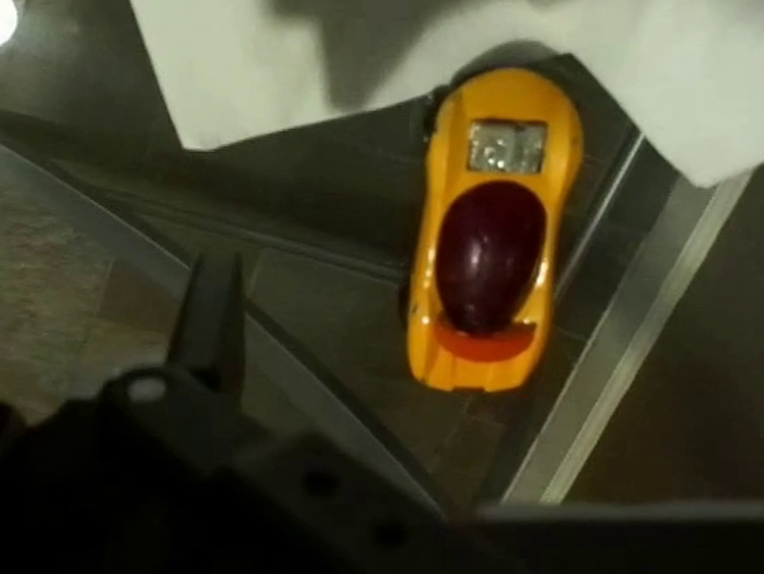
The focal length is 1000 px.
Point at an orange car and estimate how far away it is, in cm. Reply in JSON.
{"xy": [507, 134], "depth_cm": 19.4}
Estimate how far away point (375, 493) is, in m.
0.090
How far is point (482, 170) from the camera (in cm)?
19.7
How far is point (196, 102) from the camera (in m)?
0.201
